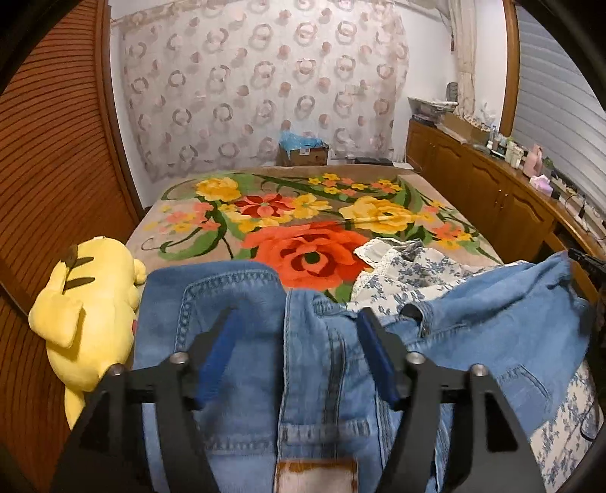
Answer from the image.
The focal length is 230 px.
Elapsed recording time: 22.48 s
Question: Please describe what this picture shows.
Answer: The picture shows a bedroom in which black gripper jaws are positioned before blue denim clothing on a bed with a floral cover, with a yellow plush toy to the left and a wooden cabinet to the right.

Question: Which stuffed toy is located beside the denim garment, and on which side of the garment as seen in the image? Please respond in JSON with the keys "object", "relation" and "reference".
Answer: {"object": "yellow plush toy", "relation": "to the left of", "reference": "denim garment"}

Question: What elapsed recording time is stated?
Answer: 22.48 s

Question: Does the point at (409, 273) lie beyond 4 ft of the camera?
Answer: no

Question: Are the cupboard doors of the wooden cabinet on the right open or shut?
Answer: They are shut.

